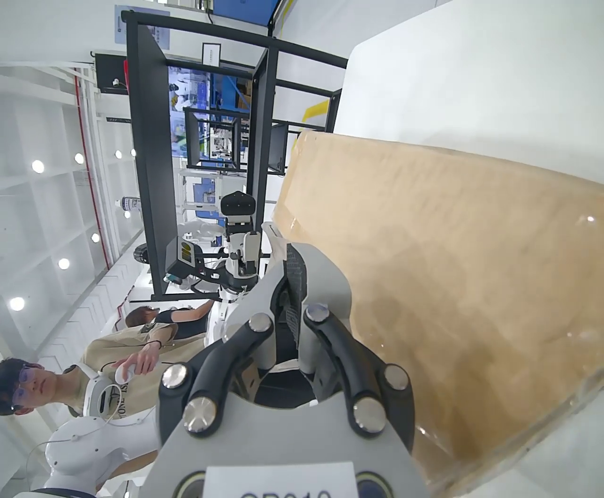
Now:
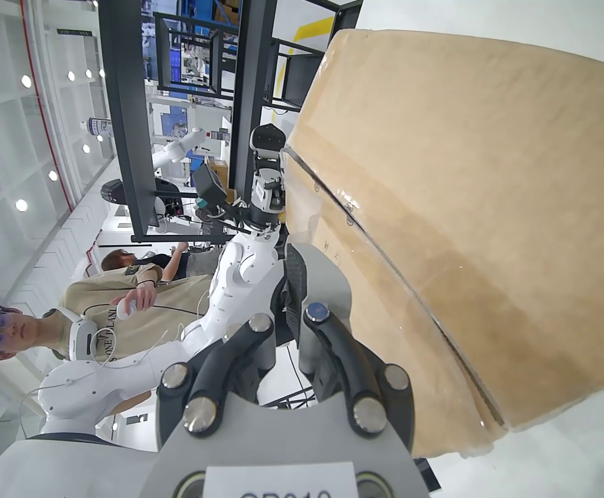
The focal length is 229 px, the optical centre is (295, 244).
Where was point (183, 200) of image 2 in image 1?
[205, 259]
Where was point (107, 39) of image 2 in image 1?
[140, 134]
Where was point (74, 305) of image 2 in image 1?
[93, 362]
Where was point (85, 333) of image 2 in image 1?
[100, 390]
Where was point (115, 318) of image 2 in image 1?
[127, 376]
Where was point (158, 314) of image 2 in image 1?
hidden
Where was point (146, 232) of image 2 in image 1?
[165, 291]
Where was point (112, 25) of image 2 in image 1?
[144, 123]
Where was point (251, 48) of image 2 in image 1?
[258, 131]
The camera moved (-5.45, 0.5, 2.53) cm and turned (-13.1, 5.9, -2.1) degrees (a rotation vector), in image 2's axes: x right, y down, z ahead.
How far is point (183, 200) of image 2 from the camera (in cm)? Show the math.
In image 1: (205, 259)
Lens distortion: small
With the camera's turn undone = (205, 259) rotated by (13.1, -5.9, 2.1) degrees = (175, 202)
Parallax in x = 175 - 183 = -8 px, too small to triangulate
Depth by eye: about 129.3 cm
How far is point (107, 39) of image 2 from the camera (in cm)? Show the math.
In image 1: (140, 134)
Lens distortion: too large to triangulate
Depth by eye: about 40.6 cm
